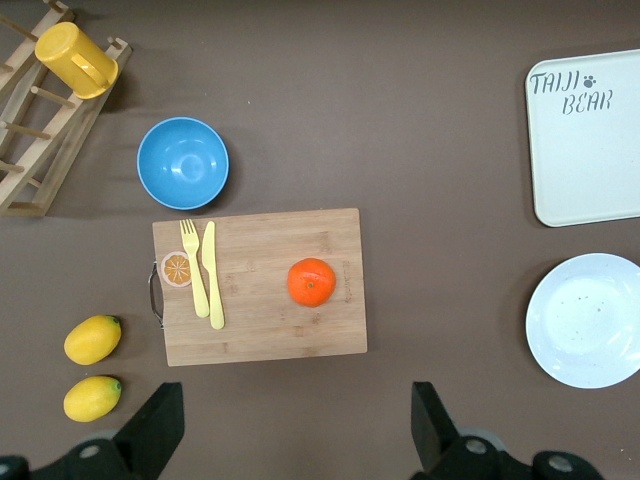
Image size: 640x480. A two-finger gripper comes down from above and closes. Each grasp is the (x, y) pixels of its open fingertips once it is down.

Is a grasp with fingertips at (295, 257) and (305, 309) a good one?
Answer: Yes

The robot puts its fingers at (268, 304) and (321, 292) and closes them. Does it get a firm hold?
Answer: No

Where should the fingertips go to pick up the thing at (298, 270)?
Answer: [[281, 279], [340, 284]]

